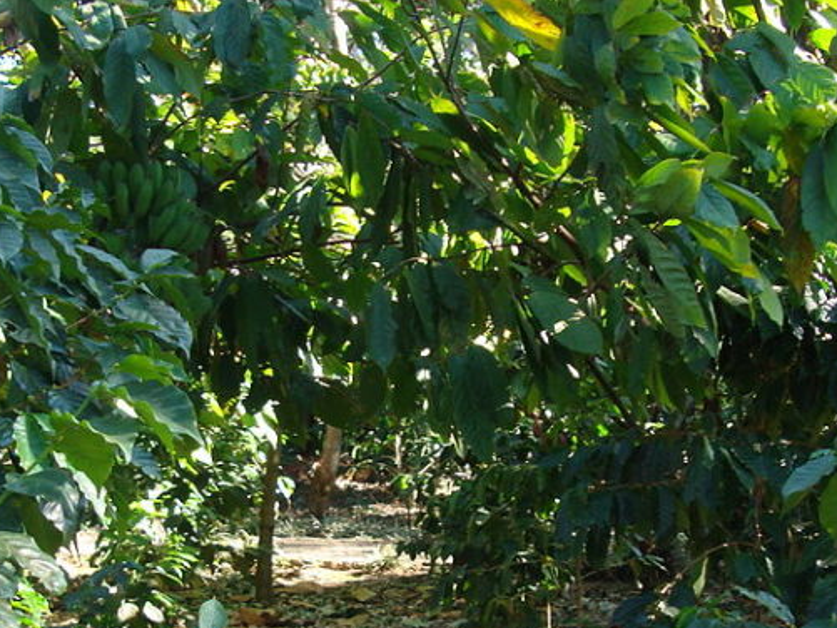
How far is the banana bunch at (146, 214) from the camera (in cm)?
266.8
